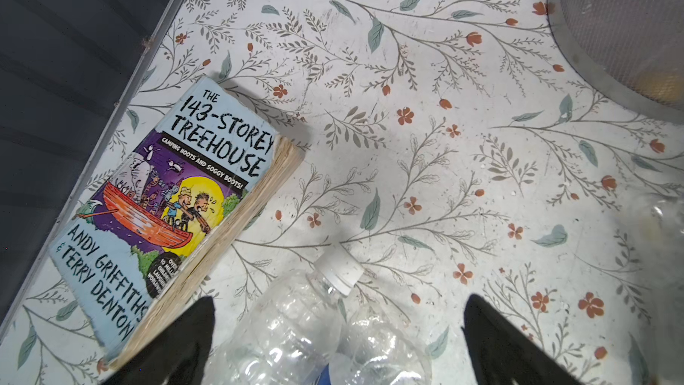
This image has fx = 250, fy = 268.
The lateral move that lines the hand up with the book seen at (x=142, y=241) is 157 millimetres to the left.
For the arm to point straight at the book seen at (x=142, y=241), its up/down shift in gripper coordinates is 57 millimetres down.
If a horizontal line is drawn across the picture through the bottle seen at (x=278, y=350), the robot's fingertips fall above it.
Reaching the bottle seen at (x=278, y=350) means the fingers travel 35 millimetres to the left, 74 millimetres down and 30 millimetres forward.
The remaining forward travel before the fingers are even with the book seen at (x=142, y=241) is 100 millimetres.
